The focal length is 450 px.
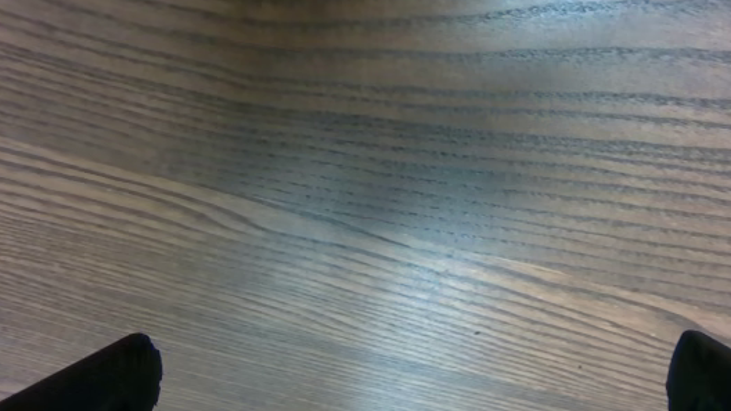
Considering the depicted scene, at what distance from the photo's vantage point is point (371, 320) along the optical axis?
212 millimetres

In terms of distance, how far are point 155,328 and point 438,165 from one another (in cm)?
16.9

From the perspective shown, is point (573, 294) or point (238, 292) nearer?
point (573, 294)

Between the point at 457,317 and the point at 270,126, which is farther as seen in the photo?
the point at 457,317

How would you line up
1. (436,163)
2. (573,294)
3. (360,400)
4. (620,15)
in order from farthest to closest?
1. (360,400)
2. (573,294)
3. (436,163)
4. (620,15)

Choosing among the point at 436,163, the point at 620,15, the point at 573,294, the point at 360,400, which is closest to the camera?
the point at 620,15

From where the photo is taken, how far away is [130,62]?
16.4 centimetres

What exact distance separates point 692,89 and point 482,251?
94mm

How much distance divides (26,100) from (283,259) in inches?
4.51

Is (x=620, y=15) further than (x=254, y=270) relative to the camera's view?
No

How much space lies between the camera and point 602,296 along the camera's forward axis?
0.187 m

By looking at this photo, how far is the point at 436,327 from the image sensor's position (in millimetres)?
208

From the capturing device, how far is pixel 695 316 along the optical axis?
0.607 feet

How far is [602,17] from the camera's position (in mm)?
133

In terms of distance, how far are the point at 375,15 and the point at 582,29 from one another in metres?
0.065

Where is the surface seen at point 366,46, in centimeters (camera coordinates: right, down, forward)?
(0.0, -5.3, 14.9)

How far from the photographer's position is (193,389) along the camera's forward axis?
0.846ft

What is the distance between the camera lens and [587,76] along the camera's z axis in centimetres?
14.3

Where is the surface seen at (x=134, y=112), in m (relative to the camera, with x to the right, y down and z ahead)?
(-0.086, -0.035, 0.174)

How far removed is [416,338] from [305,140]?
109 mm

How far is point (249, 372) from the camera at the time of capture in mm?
243

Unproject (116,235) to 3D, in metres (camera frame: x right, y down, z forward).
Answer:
(-0.110, 0.014, 0.207)

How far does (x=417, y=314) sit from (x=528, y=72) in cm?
11.6
